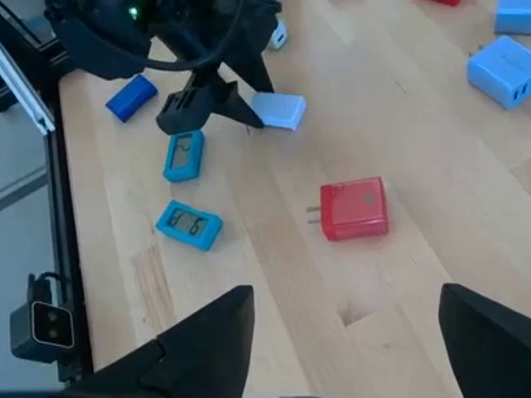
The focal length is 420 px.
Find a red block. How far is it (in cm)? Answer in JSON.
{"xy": [353, 200], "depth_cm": 36.7}
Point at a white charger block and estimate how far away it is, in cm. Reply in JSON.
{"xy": [280, 108], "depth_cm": 45.2}
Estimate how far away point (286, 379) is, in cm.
34.4
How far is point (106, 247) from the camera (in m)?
0.463
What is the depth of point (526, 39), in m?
0.421
